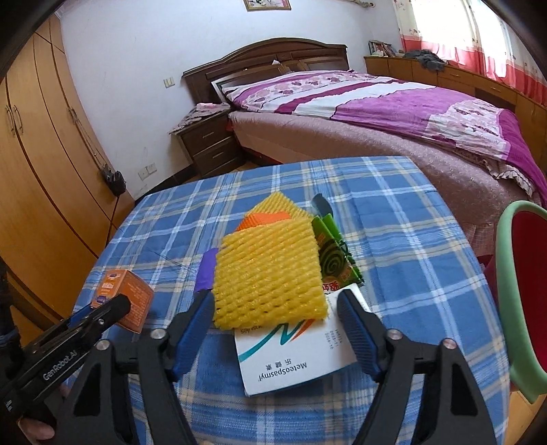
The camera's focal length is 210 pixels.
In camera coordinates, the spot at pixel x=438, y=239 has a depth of 6.8 inches.
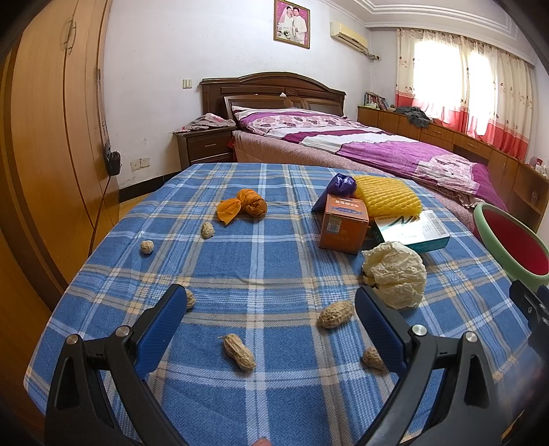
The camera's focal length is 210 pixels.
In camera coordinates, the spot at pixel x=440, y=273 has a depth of 7.1 inches.
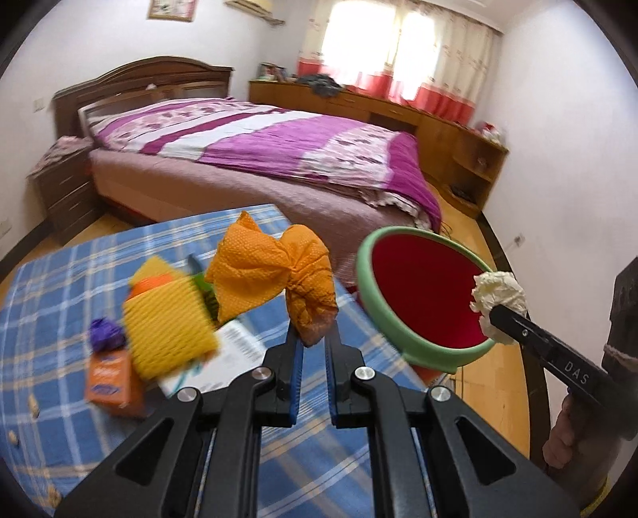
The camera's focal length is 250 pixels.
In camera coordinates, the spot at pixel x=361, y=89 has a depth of 102.6 inches.
